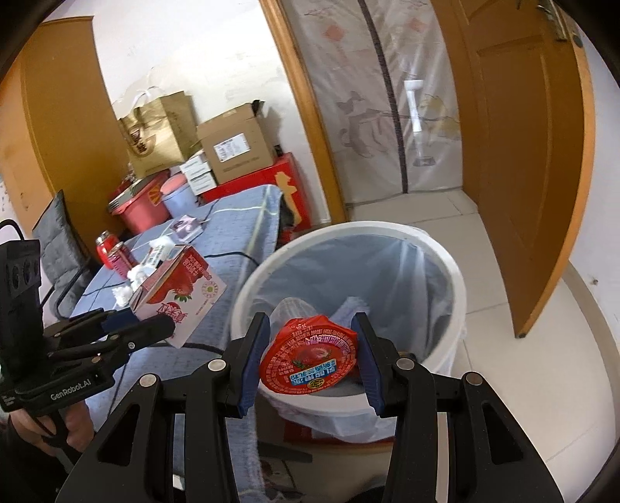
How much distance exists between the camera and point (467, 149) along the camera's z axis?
0.979 metres

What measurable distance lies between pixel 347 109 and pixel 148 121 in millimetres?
933

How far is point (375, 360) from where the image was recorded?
8.0 cm

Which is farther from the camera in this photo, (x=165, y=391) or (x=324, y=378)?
(x=324, y=378)

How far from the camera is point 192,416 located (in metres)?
0.051

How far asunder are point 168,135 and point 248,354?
0.967 meters

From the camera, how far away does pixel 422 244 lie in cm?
25.1

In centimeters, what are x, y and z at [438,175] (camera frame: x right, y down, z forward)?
(78.4, -50.8, 121.2)

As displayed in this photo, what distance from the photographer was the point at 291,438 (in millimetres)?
342

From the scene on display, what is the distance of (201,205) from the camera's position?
97.2cm

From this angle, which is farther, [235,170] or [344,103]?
[344,103]

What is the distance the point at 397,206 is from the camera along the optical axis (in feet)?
4.210

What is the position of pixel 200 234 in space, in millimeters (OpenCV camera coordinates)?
(-222, -53, 456)

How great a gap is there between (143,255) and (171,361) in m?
0.404

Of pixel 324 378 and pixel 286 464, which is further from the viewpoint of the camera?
pixel 286 464

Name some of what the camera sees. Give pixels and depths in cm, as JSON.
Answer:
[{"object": "red foil lid", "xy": [308, 356], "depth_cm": 9.5}, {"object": "bin", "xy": [349, 228], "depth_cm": 31.6}]

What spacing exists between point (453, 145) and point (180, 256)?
146.2cm

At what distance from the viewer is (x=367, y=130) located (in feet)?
3.618
